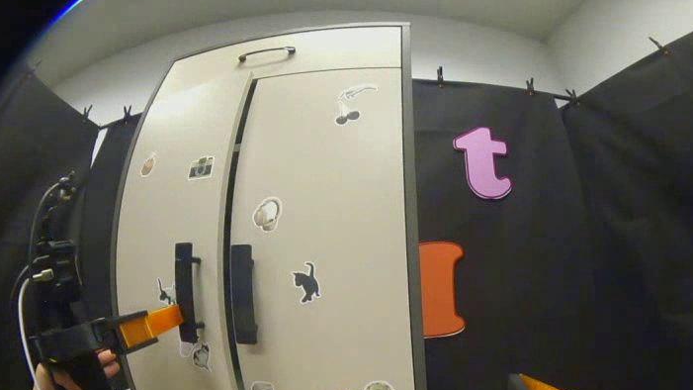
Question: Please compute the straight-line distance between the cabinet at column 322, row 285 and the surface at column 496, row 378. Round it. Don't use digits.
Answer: Thirty-two inches

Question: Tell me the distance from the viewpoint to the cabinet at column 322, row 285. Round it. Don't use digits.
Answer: Sixteen inches

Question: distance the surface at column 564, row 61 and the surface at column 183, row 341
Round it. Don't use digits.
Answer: Ninety-eight inches

